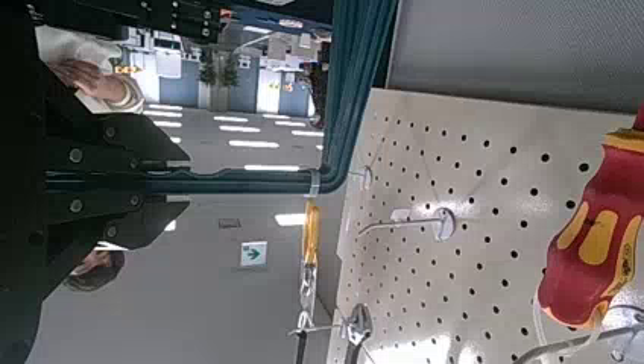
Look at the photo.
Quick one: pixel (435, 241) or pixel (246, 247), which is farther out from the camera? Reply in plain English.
My answer is pixel (246, 247).
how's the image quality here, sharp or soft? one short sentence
It's a bit soft and low-res, with fine details blurred.
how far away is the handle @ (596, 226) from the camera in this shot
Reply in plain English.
About 151 mm.
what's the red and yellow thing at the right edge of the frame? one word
Screwdriver
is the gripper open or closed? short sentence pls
Can't tell for sure, since the dark parts at the left edge don't clearly show whether the jaws are open or closed.
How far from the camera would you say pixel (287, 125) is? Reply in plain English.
I'd say 5117 mm.
